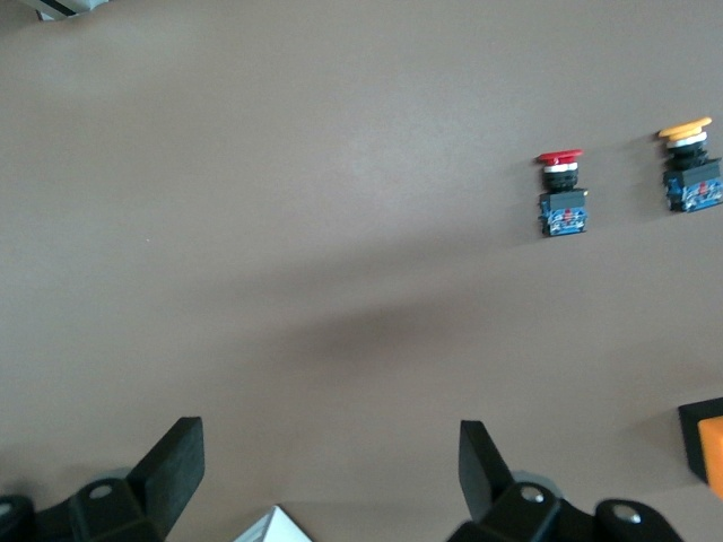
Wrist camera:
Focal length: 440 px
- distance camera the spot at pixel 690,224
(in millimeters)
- 430 millimeters.
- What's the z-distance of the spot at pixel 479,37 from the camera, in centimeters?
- 41.4 centimeters.
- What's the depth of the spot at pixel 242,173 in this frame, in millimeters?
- 450 millimeters.
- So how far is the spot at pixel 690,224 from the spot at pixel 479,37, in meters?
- 0.278 meters.
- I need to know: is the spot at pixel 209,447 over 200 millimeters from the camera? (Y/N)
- Y.
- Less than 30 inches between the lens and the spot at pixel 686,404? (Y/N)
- Y.
